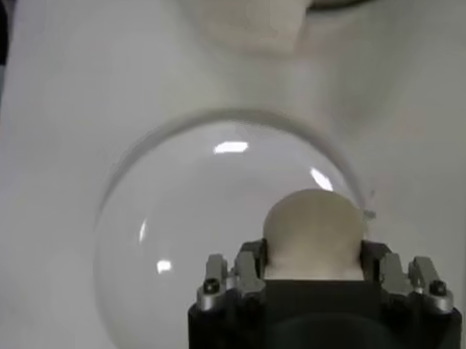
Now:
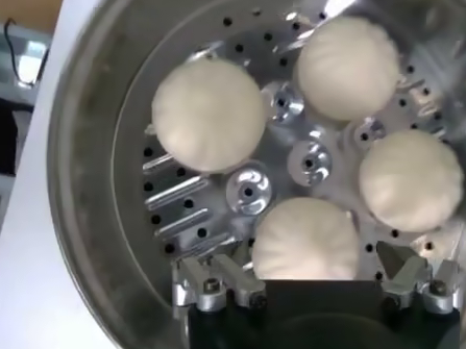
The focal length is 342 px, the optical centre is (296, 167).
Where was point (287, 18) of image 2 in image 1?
out of view
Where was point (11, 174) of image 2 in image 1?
[4, 61]
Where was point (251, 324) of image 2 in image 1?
on the gripper
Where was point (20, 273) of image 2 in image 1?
[34, 20]
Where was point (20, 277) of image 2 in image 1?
[34, 24]
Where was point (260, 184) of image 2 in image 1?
out of view
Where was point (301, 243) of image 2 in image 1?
out of view
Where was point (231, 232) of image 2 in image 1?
out of view
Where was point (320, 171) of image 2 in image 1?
out of view
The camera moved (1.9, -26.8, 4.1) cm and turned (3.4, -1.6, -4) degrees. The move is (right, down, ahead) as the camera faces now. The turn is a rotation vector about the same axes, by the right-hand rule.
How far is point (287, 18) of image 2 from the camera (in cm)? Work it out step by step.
Same point in image 1: out of view, so can't triangulate
Estimated depth ≈ 27.0 cm
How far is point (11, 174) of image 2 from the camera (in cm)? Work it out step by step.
Same point in image 1: (4, 61)
Lens distortion: small
With the camera's turn undone = (4, 61) rotated by (-3.4, 1.6, 4) degrees = (32, 66)
Parallax in y = 66 − 174 = -108 px
Pixels from centre = 66 − 167 = -101 px
Depth = (focal length × move down − pixels from centre × move ahead) ÷ parallax = (342 × (-26.8) − (-101) × 4.1) ÷ (-108) = (-9165.6 − (-414.1)) ÷ (-108) = -8751.5 ÷ (-108) = 81.0 cm
